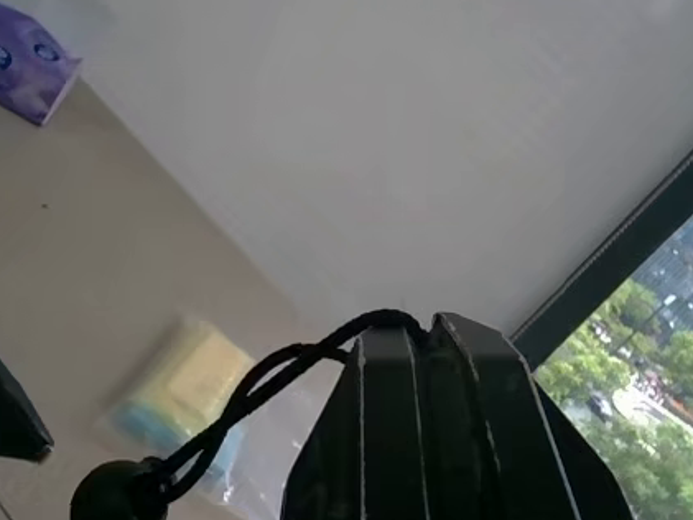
What's the z-distance of pixel (30, 450) from the camera? Answer: Approximately 150 mm.
Estimate the distance that separates pixel (483, 74) and pixel (468, 214). Answer: 182 mm
Is pixel (446, 316) more in the foreground than pixel (468, 214)? Reply YES or NO. Answer: YES
Range to pixel (469, 239)? Answer: It's roughly 888 mm from the lens.
